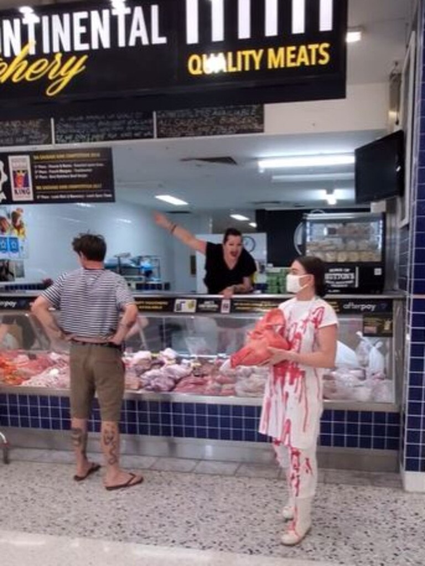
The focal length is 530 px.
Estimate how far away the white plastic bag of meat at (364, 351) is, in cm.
378.7
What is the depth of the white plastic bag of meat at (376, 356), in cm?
374.0
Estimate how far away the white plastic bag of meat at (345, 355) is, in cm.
379.9
